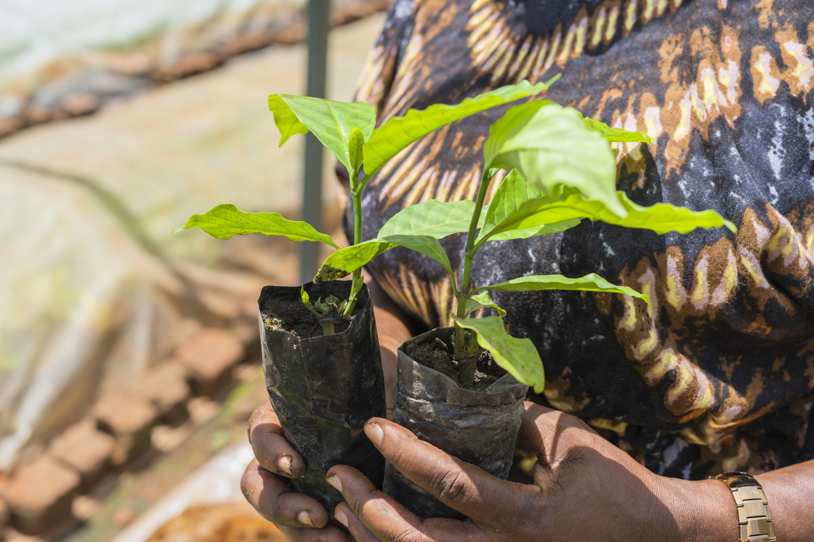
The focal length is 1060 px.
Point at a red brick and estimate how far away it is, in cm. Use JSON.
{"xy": [41, 495], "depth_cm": 116.5}
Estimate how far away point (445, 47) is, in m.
0.703
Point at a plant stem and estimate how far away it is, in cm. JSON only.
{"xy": [464, 289], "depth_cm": 53.9}
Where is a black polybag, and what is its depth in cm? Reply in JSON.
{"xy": [325, 387], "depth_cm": 57.2}
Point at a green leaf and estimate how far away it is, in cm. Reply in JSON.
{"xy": [598, 211], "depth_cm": 47.5}
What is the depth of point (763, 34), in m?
0.569
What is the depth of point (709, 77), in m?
0.579
